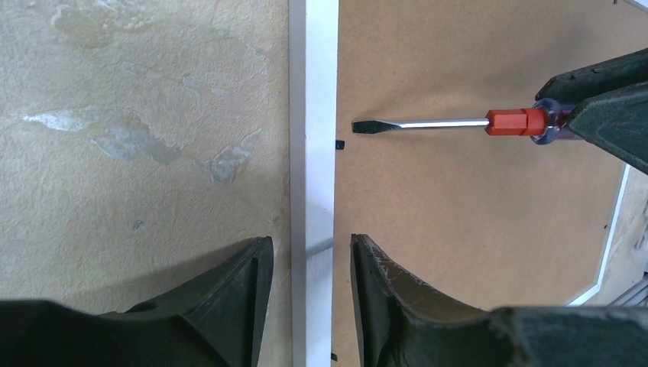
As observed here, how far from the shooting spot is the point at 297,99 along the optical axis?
140mm

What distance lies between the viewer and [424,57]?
0.172 metres

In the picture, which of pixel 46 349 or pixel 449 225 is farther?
pixel 449 225

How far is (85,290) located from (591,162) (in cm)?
41.6

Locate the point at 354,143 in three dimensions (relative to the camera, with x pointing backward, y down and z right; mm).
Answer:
(-160, -21, 13)

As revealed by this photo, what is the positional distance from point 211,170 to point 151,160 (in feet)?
0.071

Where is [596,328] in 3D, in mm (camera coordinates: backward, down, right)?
(-32, 14, 26)

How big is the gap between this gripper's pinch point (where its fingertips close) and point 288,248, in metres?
0.017

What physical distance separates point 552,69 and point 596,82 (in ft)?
0.390

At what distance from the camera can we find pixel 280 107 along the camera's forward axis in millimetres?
142

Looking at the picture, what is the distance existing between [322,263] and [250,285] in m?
0.061

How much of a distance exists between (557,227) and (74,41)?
0.378 m

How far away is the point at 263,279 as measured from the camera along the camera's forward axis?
4.86 inches

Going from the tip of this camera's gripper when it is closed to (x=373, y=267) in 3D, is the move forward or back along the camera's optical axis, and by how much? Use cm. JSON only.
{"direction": "back", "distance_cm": 4.4}

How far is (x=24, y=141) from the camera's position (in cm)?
9.8

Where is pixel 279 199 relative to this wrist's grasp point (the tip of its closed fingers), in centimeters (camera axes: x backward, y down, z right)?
(-0.3, -1.9, -1.5)

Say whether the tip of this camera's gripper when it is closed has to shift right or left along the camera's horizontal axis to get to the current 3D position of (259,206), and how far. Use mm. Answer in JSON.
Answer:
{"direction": "left", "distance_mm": 23}

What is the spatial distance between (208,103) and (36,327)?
105 mm

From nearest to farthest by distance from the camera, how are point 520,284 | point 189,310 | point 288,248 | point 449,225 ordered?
point 189,310
point 288,248
point 449,225
point 520,284

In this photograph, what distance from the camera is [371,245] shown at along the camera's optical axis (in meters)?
0.131

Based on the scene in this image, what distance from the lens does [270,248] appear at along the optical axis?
0.450 ft

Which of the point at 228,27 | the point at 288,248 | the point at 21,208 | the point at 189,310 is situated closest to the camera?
the point at 189,310

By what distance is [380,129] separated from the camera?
162mm

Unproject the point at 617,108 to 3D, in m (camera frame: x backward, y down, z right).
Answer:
(-0.126, -0.030, 0.112)

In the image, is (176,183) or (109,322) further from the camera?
(176,183)

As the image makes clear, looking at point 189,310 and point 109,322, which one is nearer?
point 109,322

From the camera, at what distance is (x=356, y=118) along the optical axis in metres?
0.158
